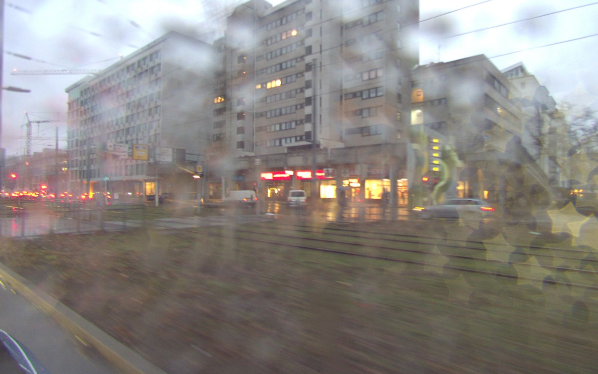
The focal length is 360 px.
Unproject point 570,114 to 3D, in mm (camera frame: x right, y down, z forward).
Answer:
(22616, -5854, 28945)

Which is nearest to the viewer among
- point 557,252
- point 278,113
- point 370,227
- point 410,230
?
point 557,252

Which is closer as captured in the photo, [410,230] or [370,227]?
[410,230]

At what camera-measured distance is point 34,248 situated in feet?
31.4

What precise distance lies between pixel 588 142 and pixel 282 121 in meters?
46.8

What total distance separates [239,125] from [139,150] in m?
28.0

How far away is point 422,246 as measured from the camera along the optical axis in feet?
35.2

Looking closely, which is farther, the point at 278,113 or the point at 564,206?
the point at 278,113

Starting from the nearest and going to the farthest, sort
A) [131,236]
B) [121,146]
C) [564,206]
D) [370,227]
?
[131,236]
[370,227]
[564,206]
[121,146]

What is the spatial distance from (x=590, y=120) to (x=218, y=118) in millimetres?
66107

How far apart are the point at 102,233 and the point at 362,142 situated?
4534cm

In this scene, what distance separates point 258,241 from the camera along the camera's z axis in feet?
39.2

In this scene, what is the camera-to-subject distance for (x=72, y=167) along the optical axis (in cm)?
4592

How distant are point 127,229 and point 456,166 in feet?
93.4

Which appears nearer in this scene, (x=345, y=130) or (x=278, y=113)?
(x=345, y=130)

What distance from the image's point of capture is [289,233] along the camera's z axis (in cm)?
1422

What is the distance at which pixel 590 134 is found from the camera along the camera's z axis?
31.7 meters

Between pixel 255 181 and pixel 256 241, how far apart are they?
42.1 meters

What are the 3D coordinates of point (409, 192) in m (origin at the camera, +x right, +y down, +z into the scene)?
(13.42, 0.66, 43.25)

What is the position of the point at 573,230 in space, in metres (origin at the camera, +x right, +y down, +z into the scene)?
(11.17, 1.70, 14.25)

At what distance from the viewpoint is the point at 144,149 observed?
149ft

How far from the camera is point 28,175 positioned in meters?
59.1

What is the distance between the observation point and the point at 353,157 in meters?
39.7
